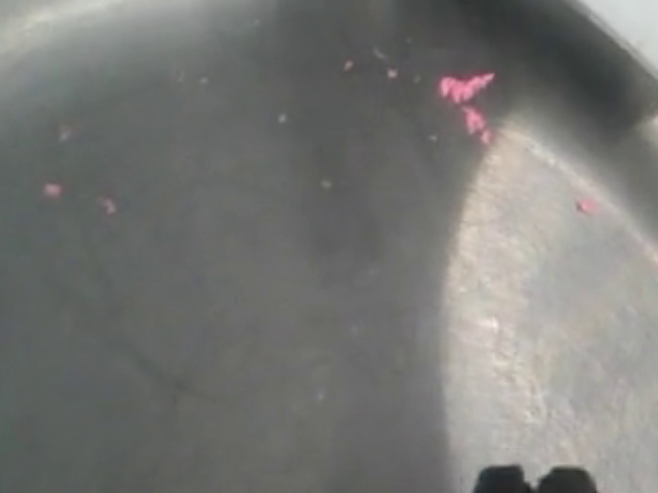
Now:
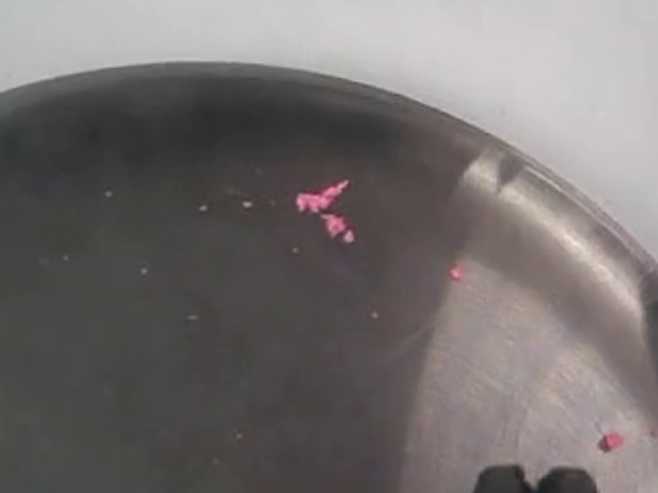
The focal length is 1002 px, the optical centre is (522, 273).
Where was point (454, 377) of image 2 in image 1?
[576, 316]
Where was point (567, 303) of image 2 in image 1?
out of view
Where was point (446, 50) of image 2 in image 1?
out of view
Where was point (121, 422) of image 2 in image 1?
[239, 284]
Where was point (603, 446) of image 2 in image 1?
out of view
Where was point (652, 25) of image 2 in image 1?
out of view
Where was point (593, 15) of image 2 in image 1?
out of view
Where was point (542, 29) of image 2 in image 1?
out of view
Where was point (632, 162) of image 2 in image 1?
out of view
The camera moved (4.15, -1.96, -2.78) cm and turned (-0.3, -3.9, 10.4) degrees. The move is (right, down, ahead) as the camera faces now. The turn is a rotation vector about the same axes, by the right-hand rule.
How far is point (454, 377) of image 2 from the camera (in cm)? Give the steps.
Match in image 1: (576, 316)
Lens distortion: small
Corrected for the turn = (576, 316) rotated by (0.3, 3.9, -10.4) degrees = (651, 294)
Shift in x = 651 - 454 = 197 px
Pixels from centre = 651 - 522 = 129 px
Depth = (focal length × move right - pixels from centre × move ahead) / shift = (1002 × 4.15 - 129 × (-2.78)) / 197 = (4158.3 - (-358.62)) / 197 = 4516.92 / 197 = 22.9 cm
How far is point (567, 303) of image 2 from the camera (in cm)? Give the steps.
Match in image 1: out of view, so can't triangulate
Depth by eye ≈ 25.6 cm
